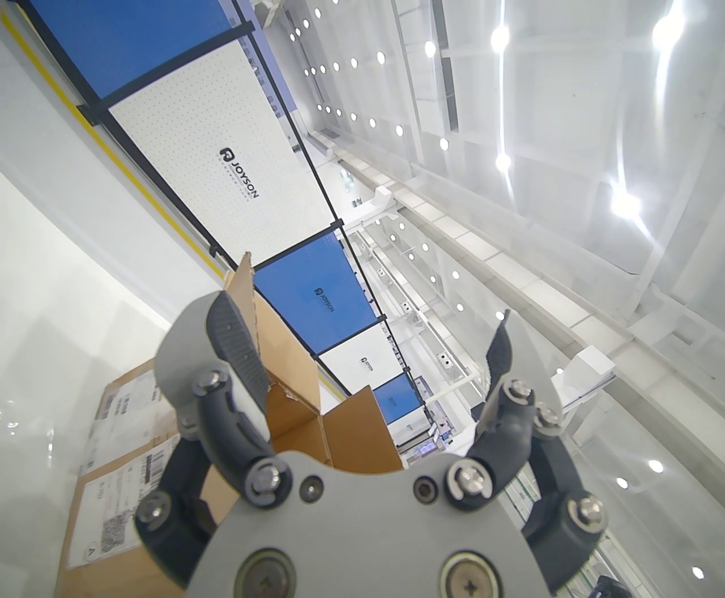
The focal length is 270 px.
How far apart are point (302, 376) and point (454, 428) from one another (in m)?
6.53

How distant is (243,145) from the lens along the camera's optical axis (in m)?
1.96

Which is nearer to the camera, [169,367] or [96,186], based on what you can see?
[169,367]

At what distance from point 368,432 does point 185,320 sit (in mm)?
476

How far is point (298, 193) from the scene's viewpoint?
2.31 meters

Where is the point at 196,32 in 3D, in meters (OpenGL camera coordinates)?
(-1.097, 1.683, -1.557)

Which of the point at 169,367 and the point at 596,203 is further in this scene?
the point at 596,203

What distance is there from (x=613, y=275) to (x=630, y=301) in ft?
1.65

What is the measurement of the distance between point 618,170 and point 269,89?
4611 mm

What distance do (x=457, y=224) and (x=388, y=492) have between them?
7481mm

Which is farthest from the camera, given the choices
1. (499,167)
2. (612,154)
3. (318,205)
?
(499,167)

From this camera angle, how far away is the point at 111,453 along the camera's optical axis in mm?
253

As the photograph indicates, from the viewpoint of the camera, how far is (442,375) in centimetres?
676.7

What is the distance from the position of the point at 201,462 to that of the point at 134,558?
0.699ft

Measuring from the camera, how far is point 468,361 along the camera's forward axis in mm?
6942

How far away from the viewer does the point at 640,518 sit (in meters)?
4.34

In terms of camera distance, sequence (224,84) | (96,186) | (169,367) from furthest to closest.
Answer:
(224,84) → (96,186) → (169,367)

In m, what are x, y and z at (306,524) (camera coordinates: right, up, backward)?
(-0.013, -0.046, -0.053)

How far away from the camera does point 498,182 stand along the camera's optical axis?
5.48m

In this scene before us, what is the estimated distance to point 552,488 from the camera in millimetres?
71

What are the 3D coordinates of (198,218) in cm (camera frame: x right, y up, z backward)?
(-137.0, 65.0, -211.7)

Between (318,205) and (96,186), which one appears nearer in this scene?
(96,186)

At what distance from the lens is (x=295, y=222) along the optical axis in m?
2.45
